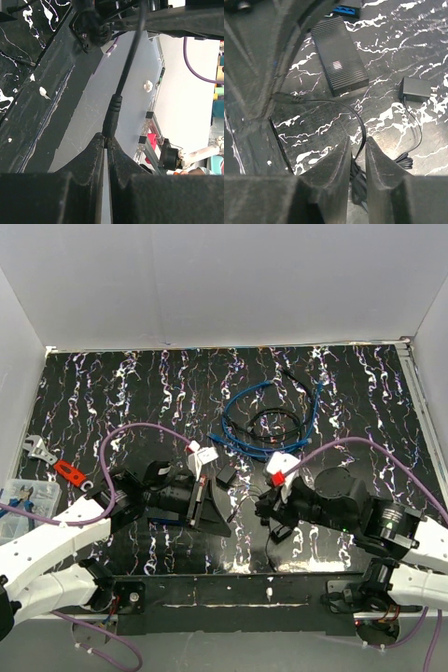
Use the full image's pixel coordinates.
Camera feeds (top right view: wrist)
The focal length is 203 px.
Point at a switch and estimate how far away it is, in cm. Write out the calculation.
Location: (341, 56)
Edges: (320, 61), (356, 48)
Size in pixels = √((356 − 320)² + (61 − 48)²) = 38 px
Actual size ≈ 6.7 cm
Distance from the camera = focal length × actual size ÷ size in pixels = 203 × 6.7 ÷ 38 = 35.8 cm
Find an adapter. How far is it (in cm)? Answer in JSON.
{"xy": [417, 88], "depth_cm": 34.5}
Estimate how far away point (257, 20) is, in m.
0.14
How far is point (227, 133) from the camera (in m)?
0.34
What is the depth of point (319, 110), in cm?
35.4
